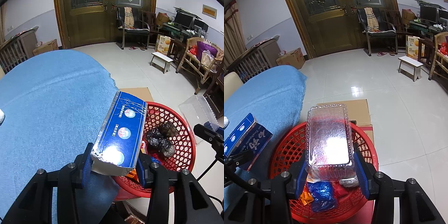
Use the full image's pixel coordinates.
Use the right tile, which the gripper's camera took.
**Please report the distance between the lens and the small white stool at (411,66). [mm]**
1068

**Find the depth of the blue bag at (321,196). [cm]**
19.0

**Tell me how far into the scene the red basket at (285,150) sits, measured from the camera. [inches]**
10.1

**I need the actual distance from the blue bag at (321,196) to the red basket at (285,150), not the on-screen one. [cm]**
14.1

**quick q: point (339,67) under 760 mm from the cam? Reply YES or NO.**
NO

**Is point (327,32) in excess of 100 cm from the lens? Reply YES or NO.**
YES

